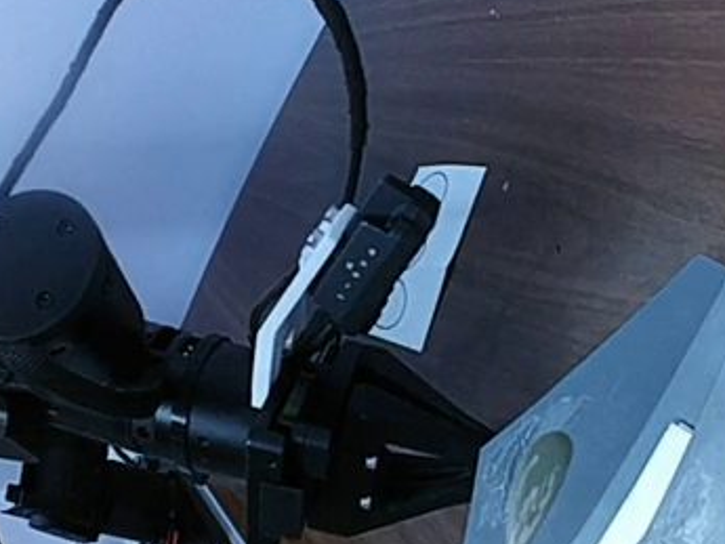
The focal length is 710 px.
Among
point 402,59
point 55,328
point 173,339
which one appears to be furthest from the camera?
point 402,59

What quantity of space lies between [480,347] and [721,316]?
13.6 centimetres

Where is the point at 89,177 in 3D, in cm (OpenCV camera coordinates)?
(-27.3, -8.8, 67.1)

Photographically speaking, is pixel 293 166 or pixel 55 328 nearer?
pixel 55 328

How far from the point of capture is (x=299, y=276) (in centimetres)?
24.3

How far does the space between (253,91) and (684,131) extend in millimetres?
522

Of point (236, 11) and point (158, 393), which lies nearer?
point (158, 393)

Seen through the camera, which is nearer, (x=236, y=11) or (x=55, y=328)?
(x=55, y=328)

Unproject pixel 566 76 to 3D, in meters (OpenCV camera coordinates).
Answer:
(0.115, -0.112, 0.385)

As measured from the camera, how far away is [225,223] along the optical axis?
29.68 inches

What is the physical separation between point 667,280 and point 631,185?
56 mm

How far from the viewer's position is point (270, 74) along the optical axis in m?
0.742

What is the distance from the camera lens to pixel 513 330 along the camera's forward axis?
13.77 inches

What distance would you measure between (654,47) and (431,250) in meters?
0.174

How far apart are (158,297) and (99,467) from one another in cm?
24.8

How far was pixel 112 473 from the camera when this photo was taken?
1.725ft

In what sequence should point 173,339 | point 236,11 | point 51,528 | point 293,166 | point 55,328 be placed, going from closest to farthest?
point 55,328 → point 173,339 → point 51,528 → point 293,166 → point 236,11

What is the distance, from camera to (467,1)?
500mm

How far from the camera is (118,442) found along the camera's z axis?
28.1 centimetres

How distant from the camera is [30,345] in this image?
0.209 m

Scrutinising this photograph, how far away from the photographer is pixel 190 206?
72.9cm

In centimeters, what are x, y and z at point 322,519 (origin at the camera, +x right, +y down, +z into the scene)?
(-1.8, 10.0, 27.8)

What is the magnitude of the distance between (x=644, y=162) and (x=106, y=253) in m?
0.242
